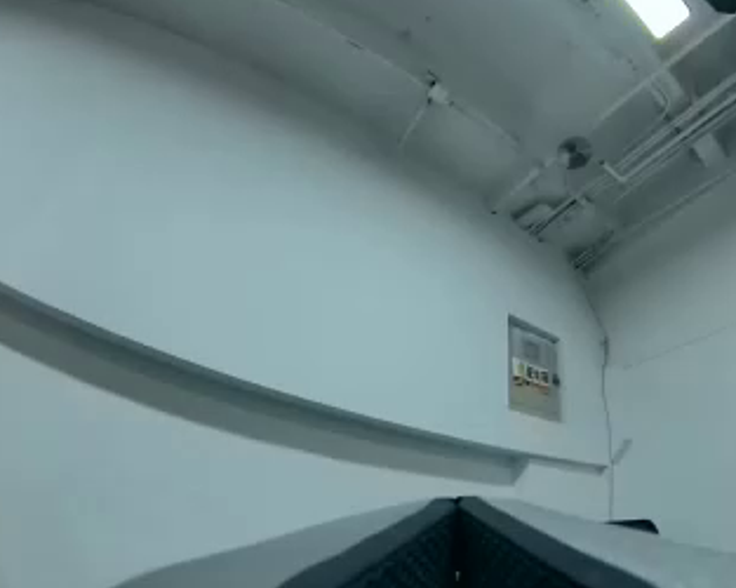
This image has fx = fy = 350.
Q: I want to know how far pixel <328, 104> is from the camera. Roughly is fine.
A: Roughly 198 centimeters.
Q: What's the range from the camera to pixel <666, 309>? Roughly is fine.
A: About 169 centimeters from the camera.
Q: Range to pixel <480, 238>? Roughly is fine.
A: Depth: 201 centimeters.
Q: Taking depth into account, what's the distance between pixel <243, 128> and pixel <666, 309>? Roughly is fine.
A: The distance is about 257 centimeters.
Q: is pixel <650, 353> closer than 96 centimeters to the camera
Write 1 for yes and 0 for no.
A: 0
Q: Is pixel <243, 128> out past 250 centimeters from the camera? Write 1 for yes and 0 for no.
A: 0
